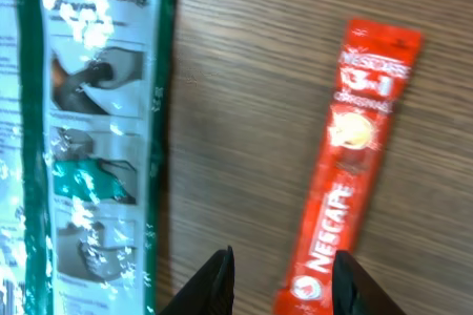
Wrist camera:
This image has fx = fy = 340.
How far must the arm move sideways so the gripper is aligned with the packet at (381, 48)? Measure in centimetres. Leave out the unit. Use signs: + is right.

+4.4

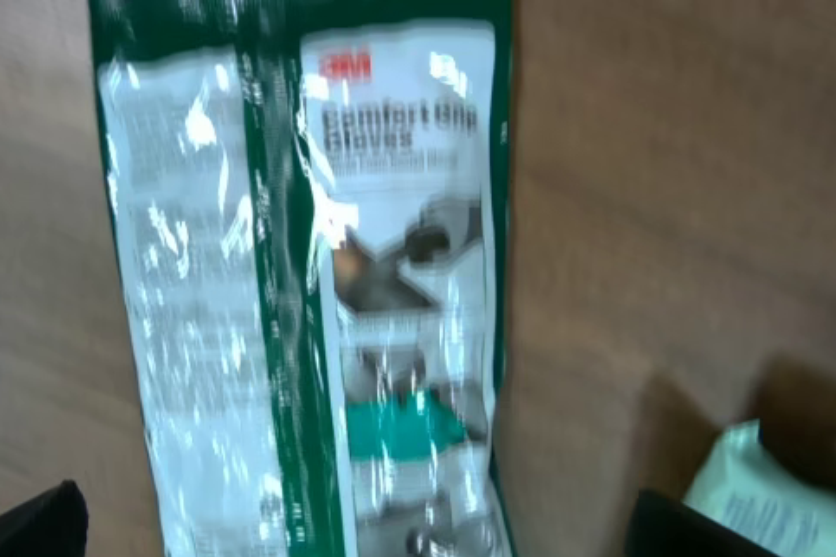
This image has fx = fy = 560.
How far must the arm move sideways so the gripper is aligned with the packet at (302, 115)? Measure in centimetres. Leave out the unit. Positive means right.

-1.7

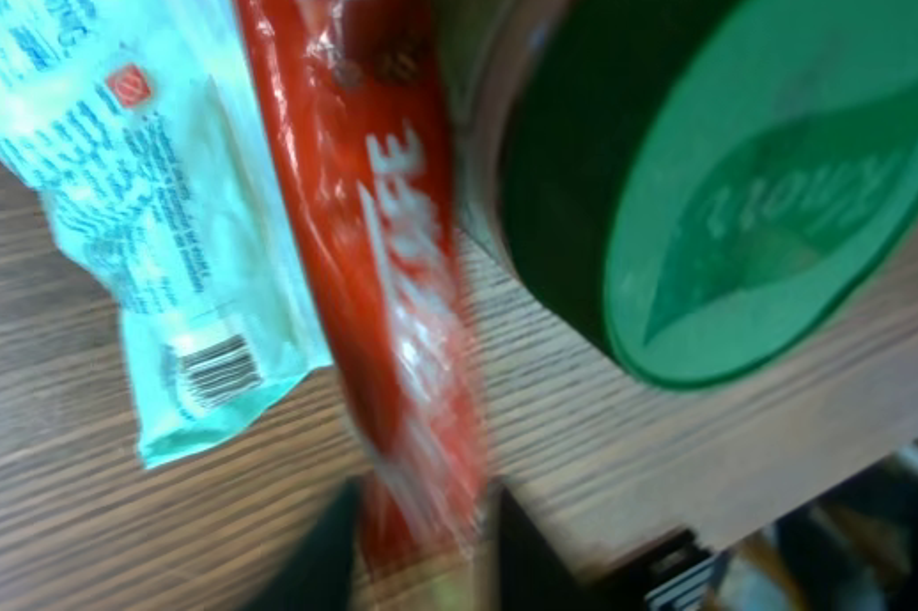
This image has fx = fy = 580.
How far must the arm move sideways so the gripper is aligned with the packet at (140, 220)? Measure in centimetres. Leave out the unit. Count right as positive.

-6.0

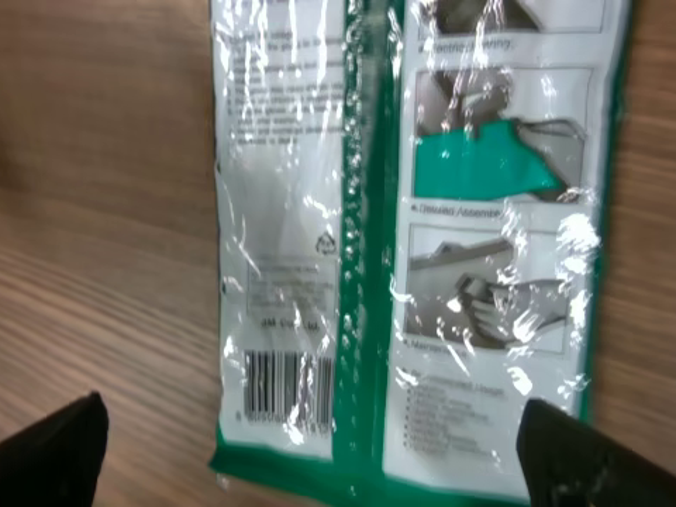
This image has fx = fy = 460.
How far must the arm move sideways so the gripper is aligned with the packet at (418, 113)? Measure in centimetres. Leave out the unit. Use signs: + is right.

+3.5

